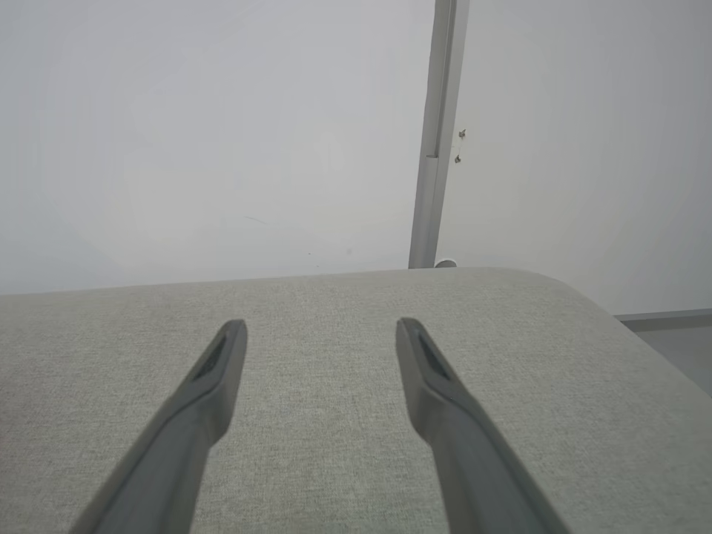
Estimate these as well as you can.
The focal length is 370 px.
Comparing how far pixel <701, 147> and pixel <337, 159> are from the camera, the nearer is pixel <337, 159>.
Between pixel <47, 439> and pixel <48, 199>, the one that comes first in depth is pixel <47, 439>.
The direct distance between pixel <701, 147> and pixel <225, 361> works out to 97.2 cm.
Comparing pixel <585, 178> and pixel <555, 422>, the smaller distance from the camera belongs to pixel <555, 422>.
Measured from the camera, pixel <225, 361> is 8.5 cm away.
Straight-line distance, pixel <47, 439> to pixel <48, 199>: 41.4 cm.
